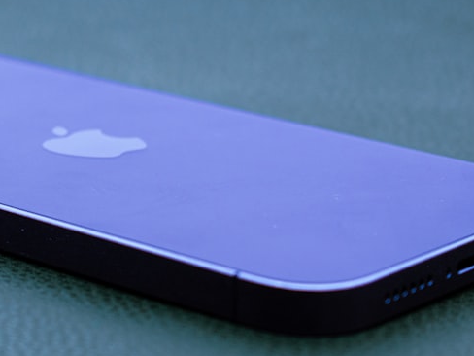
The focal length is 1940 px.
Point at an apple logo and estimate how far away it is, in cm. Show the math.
Location: (91, 143)
Opposite edges: (44, 142), (147, 145)
Span in pixels = √((147 − 44)² + (145 − 142)²) = 103 px
Real span ≈ 1.6 cm
Distance from the camera = focal length × real span ÷ span in pixels = 1940 × 1.6 ÷ 103 = 30.1 cm
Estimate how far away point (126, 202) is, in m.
0.275
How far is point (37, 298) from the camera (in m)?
0.264
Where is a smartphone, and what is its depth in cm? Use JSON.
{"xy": [131, 183], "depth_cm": 28.3}
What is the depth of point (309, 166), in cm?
29.2
